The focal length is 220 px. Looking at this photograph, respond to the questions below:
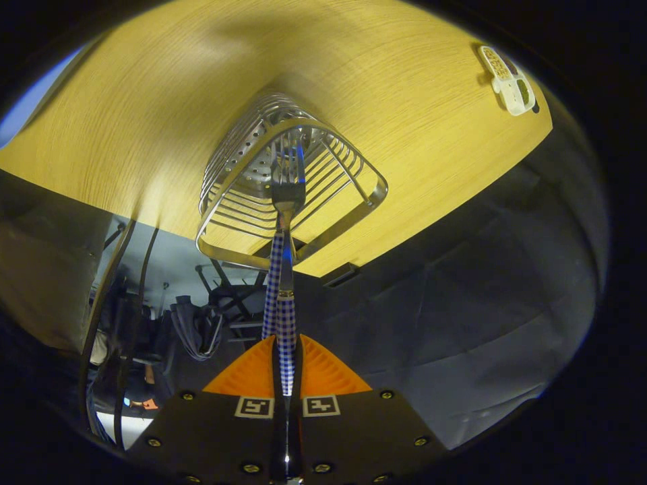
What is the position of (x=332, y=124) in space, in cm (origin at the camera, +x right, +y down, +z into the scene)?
(1.2, -12.0, 17.2)

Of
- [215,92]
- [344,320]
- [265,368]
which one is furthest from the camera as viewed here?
[344,320]

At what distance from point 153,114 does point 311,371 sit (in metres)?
0.226

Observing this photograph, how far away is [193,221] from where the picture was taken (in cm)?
21.6

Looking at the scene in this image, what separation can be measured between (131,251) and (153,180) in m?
1.323

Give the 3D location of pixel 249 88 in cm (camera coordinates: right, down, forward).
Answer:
(-4.9, -13.6, 12.1)

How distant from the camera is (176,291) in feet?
4.348

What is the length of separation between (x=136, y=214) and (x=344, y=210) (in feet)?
0.815

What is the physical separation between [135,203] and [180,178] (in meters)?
0.065

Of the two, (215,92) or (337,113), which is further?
(337,113)

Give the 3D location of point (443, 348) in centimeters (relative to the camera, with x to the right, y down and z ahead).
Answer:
(37.1, 34.5, 50.9)

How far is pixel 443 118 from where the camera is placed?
182 mm

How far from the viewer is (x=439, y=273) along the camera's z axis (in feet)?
1.994

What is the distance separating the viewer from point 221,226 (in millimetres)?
239

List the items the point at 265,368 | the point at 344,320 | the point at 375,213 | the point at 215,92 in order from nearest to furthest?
1. the point at 265,368
2. the point at 215,92
3. the point at 375,213
4. the point at 344,320

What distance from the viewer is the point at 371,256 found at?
417mm

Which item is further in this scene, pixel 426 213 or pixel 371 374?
pixel 371 374

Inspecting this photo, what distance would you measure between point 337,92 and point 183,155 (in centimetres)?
14.6

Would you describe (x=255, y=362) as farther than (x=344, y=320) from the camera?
No

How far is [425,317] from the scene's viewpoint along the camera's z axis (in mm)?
588

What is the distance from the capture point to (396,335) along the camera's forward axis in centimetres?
62.1

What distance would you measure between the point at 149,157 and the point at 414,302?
2.379ft

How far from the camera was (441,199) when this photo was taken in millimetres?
315
